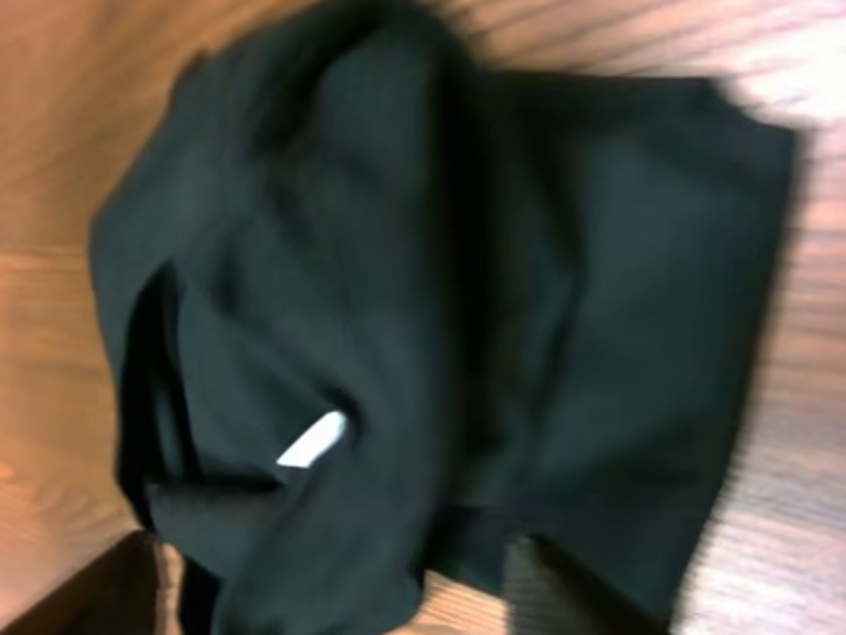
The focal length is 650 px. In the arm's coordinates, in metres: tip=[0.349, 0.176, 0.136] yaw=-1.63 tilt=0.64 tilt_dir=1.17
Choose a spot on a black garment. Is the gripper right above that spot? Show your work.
Black garment: pixel (435, 244)
Going straight down, the gripper lands at: (585, 360)
Gap right in the picture ≈ -0.043 m
Gap up in the picture ≈ 0.036 m
Picture right, in the arm's axes = (cos(yaw), sin(yaw)) = (cos(-1.63), sin(-1.63)) = (-0.059, -0.998)
Picture up, in the arm's axes = (-sin(yaw), cos(yaw)) = (0.998, -0.059)
Move = gap right × picture right + gap up × picture up = -0.043 × (-0.059, -0.998) + 0.036 × (0.998, -0.059) = (0.038, 0.041) m
Target = tip + move = (0.349, 0.176) + (0.038, 0.041) = (0.387, 0.217) m
Distance to move = √(0.038² + 0.041²) = 0.056 m
Lined up (within 0.02 m)? 0.056 ≥ 0.02, so no
